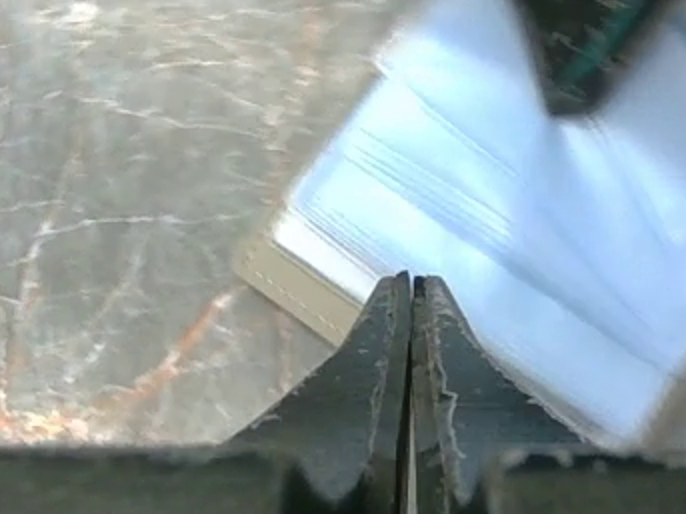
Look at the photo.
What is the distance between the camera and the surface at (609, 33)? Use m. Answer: 0.175 m
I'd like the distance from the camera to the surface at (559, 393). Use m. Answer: 0.199 m
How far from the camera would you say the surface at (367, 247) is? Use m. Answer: 0.204 m
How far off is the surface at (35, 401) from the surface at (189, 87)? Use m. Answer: 0.082 m
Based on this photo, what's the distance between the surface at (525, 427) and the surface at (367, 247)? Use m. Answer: 0.125 m
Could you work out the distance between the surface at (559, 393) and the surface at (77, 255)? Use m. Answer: 0.118 m
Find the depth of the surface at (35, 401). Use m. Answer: 0.208 m
